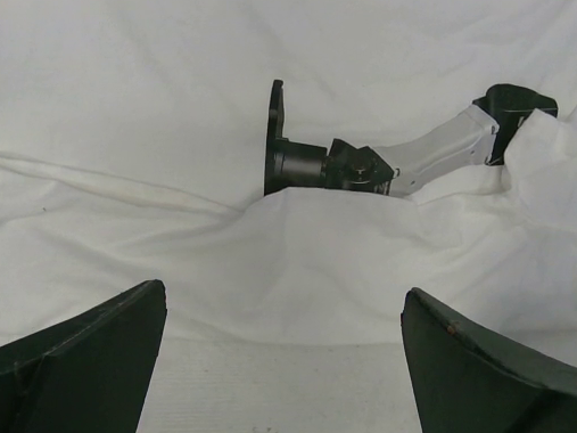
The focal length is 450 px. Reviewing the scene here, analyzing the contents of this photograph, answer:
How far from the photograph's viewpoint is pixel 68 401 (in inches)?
3.45

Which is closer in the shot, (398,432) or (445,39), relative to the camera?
(445,39)

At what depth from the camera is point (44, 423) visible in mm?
80

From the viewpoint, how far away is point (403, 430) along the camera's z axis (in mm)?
395

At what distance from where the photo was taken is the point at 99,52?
0.284 meters

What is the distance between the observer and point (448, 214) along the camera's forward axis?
35.3cm

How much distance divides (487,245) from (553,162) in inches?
3.26

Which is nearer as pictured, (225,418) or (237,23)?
(237,23)

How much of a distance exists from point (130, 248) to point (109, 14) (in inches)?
5.85

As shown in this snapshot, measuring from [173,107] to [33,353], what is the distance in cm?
23.7

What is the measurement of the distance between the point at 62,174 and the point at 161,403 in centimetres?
18.5

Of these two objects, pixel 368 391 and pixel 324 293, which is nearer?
pixel 324 293

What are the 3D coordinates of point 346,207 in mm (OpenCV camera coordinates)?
(43, -6, 331)

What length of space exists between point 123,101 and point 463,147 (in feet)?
0.816

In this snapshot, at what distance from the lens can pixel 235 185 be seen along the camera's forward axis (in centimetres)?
31.8

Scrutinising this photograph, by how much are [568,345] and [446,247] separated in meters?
0.183

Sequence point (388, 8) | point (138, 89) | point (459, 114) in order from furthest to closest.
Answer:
1. point (459, 114)
2. point (388, 8)
3. point (138, 89)

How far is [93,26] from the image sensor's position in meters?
0.281

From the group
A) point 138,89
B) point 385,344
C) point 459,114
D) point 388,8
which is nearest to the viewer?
point 138,89

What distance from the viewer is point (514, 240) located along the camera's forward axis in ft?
1.223

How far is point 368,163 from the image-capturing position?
33.6cm

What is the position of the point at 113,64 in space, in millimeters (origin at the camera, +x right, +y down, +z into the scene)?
(-110, -95, 287)

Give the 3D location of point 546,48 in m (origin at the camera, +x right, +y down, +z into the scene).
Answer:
(0.201, -0.130, 0.348)
